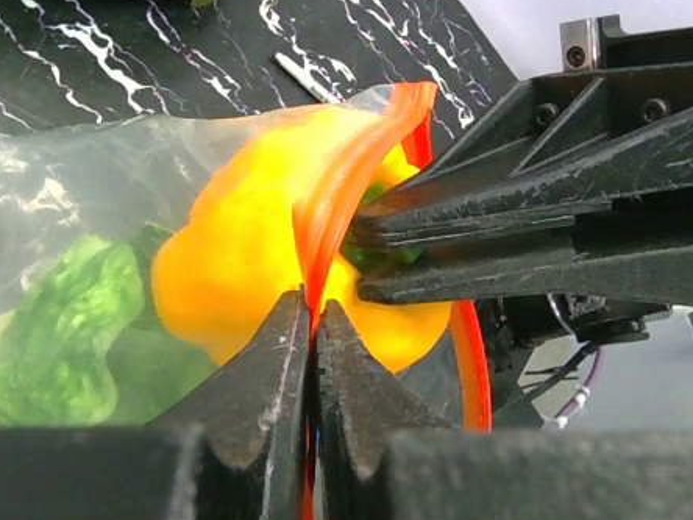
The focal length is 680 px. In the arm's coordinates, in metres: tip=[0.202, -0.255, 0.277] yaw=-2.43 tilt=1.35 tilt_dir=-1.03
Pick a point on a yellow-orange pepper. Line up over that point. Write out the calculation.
Yellow-orange pepper: pixel (241, 255)
Going straight down, the gripper lands at: (14, 426)
Error right in the image ≈ -0.011 m (as if seen from straight overhead; perspective puts the point's pixel right of the landing spot)
Error up in the image ≈ 0.013 m
Image right, in the arm's axes = (cos(yaw), sin(yaw)) = (cos(-2.43), sin(-2.43)) = (-0.757, -0.653)
Image up, in the arm's axes = (-sin(yaw), cos(yaw)) = (0.653, -0.757)
Move = error right × image right + error up × image up = -0.011 × (-0.757, -0.653) + 0.013 × (0.653, -0.757) = (0.017, -0.003) m
New position = tip + move = (0.202, -0.255) + (0.017, -0.003) = (0.219, -0.258) m
Distance to move = √(0.017² + (-0.003)²) = 0.017 m
Already lined up (within 0.02 m)? 0.017 < 0.02, so yes
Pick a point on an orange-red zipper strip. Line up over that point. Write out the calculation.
Orange-red zipper strip: pixel (345, 177)
Going straight down, the gripper lands at: (14, 426)
Error right in the image ≈ -0.005 m (as if seen from straight overhead; perspective puts the point's pixel right of the landing spot)
Error up in the image ≈ 0.024 m
Image right, in the arm's axes = (cos(yaw), sin(yaw)) = (cos(-2.43), sin(-2.43)) = (-0.757, -0.653)
Image up, in the arm's axes = (-sin(yaw), cos(yaw)) = (0.653, -0.757)
Move = error right × image right + error up × image up = -0.005 × (-0.757, -0.653) + 0.024 × (0.653, -0.757) = (0.019, -0.015) m
New position = tip + move = (0.202, -0.255) + (0.019, -0.015) = (0.221, -0.270) m
Distance to move = √(0.019² + (-0.015)²) = 0.024 m
Already lined up (within 0.02 m)? 0.024 ≥ 0.02, so no
